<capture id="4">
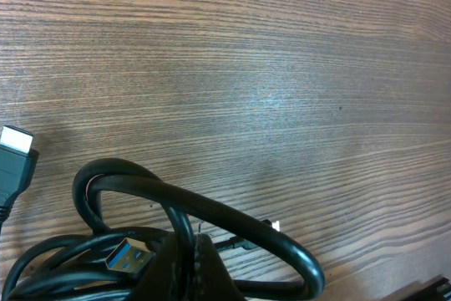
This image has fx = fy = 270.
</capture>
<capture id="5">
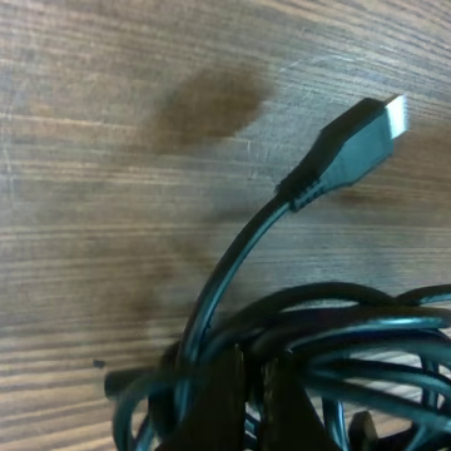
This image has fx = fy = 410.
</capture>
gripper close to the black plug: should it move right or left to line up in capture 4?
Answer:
left
